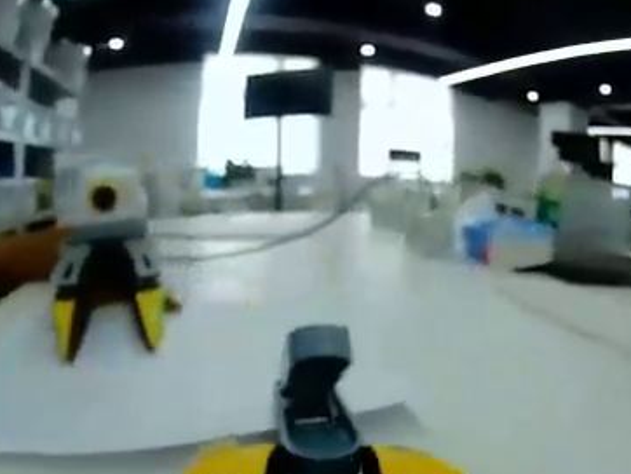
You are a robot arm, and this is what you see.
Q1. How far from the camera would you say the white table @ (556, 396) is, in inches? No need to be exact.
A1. 6 inches.

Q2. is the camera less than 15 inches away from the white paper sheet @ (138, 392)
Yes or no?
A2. Yes.

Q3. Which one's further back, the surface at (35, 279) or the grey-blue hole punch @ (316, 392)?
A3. The surface at (35, 279).

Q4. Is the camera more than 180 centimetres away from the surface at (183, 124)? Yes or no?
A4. Yes.

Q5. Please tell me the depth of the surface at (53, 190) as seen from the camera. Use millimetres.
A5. 2435 millimetres.

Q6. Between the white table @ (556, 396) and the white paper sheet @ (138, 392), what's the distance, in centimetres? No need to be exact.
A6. 24 centimetres.

